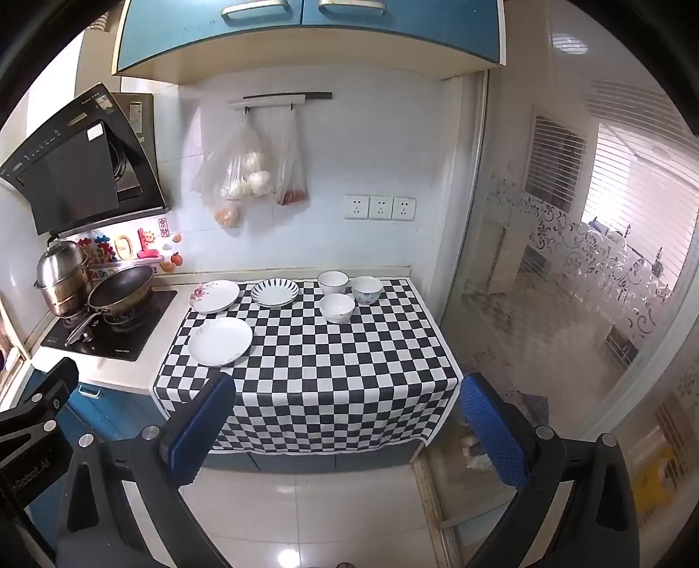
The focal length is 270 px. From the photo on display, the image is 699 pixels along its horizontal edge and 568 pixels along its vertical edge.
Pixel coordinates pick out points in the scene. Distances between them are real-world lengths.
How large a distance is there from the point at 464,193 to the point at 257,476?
5.019 ft

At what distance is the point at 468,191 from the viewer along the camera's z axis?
0.796m

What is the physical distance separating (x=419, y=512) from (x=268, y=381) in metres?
1.035

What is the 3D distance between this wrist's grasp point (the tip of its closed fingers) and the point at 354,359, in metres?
0.662

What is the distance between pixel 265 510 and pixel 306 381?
2.825ft

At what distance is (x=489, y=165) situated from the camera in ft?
2.229

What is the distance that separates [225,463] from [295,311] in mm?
806

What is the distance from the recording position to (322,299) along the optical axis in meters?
0.945

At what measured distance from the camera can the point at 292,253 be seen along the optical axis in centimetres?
106.2

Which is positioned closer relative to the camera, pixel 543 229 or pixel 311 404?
pixel 543 229

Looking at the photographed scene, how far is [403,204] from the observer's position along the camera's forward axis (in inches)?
39.06

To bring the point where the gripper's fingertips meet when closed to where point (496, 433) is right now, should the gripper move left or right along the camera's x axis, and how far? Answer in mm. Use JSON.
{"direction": "right", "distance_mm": 52}

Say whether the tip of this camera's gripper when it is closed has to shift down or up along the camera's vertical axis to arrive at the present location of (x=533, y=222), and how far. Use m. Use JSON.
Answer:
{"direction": "up", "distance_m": 0.216}

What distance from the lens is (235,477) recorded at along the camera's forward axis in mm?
1041

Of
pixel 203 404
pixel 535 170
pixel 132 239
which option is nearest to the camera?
pixel 203 404

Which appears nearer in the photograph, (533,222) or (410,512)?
(533,222)

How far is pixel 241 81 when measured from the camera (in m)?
0.652

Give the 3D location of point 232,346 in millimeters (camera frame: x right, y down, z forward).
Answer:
(-360, 160, 775)

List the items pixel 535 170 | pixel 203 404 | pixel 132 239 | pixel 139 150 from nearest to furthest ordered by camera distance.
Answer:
pixel 203 404
pixel 535 170
pixel 139 150
pixel 132 239

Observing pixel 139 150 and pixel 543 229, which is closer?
pixel 543 229

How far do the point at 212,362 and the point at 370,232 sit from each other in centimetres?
74.6

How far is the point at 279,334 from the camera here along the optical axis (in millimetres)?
841

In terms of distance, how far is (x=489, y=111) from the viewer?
599 mm

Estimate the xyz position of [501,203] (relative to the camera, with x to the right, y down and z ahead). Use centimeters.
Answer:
(44.2, -26.4, 65.8)

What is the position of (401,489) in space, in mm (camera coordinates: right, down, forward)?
(268, 968, 1078)

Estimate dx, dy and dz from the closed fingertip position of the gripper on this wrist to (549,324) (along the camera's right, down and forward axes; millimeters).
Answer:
(473, 33, 375)

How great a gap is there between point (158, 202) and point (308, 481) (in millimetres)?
1391
